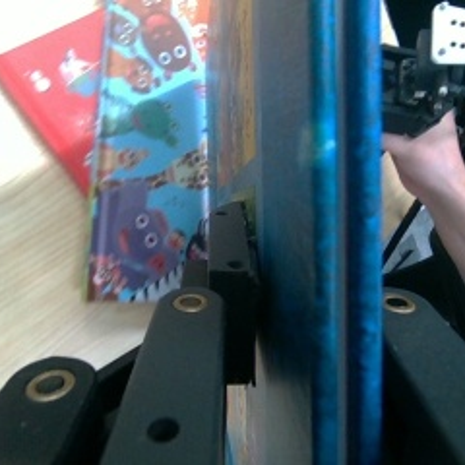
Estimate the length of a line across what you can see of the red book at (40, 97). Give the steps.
Physical size ≈ 5.7 cm
Endpoints: (8, 96), (97, 101)
Size in the image = sqrt((97 - 8)^2 + (101 - 96)^2) = 89 px
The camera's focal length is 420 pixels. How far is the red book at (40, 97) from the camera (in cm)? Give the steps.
Depth = focal length * physical size / size in the image = 420 * 5.7 / 89 = 26.9 cm
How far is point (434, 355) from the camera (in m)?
0.06
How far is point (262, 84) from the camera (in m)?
0.09
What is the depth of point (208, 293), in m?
0.08
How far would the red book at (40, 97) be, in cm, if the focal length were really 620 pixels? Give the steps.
Depth = focal length * physical size / size in the image = 620 * 5.7 / 89 = 39.7 cm
